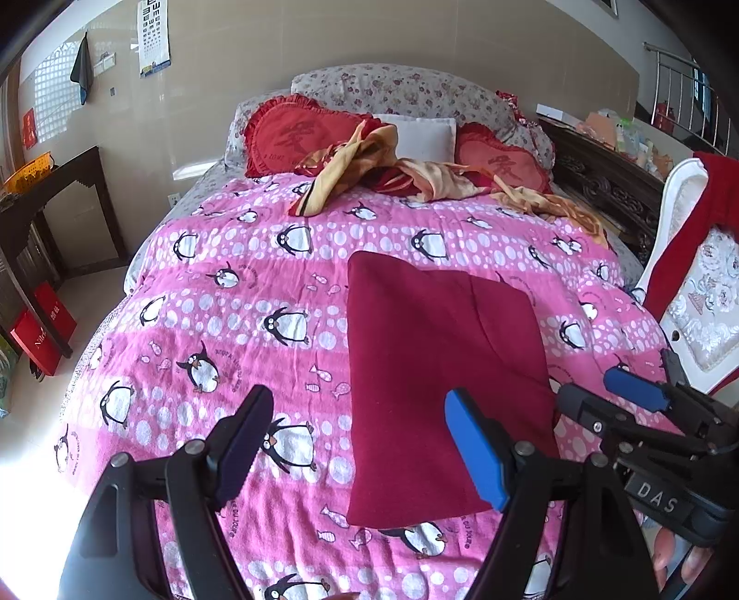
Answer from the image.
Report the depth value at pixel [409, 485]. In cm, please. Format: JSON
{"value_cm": 16.2}
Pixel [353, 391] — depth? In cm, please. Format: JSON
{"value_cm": 21.4}
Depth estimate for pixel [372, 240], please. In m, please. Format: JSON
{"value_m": 0.382}
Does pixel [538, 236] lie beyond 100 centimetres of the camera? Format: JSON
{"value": false}
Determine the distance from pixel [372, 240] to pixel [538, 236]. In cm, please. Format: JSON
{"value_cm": 31.5}
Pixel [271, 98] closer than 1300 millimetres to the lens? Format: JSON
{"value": true}
